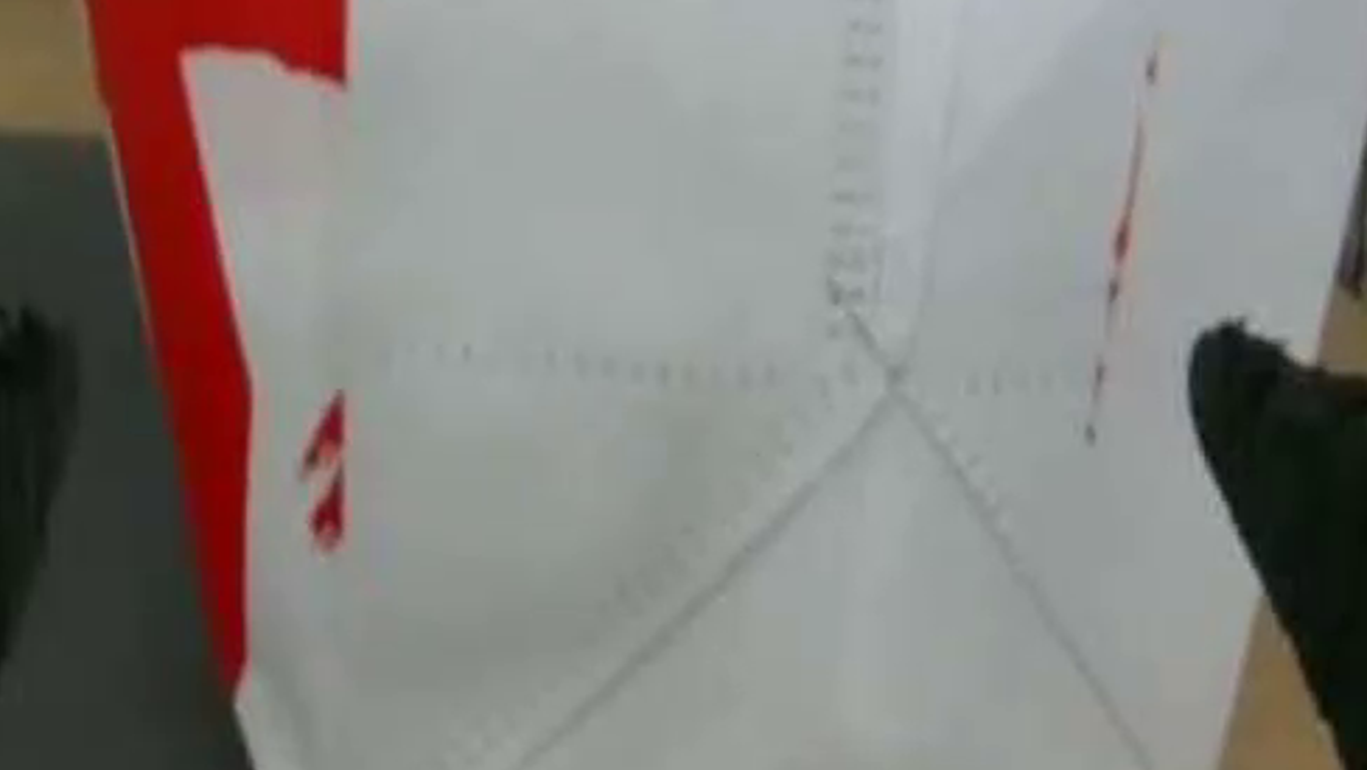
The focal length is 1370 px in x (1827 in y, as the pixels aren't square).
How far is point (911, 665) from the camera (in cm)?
27.1
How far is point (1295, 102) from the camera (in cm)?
25.1
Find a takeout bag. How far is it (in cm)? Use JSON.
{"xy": [757, 203], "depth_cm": 23.7}
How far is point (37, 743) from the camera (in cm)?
31.9
